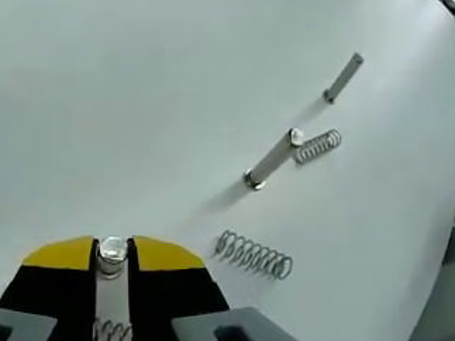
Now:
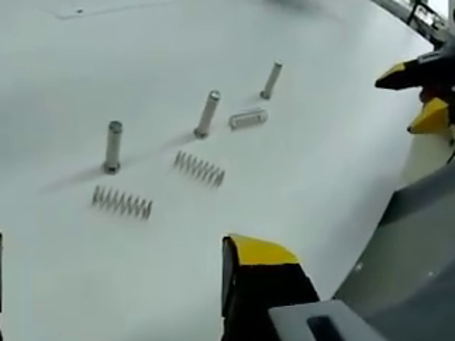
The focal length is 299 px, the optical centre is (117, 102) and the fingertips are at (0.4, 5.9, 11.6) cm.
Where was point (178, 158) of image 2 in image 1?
[221, 241]
